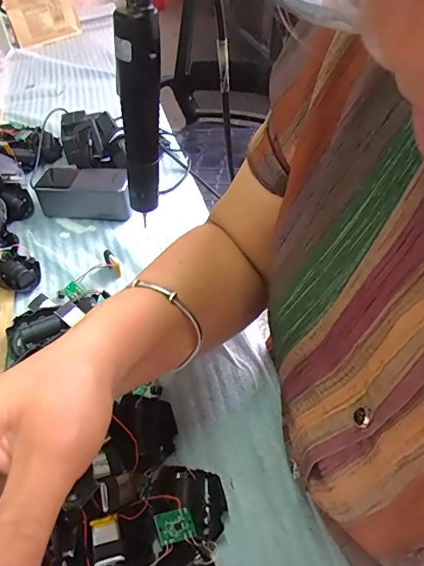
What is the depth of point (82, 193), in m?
0.56
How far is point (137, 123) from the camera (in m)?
0.40
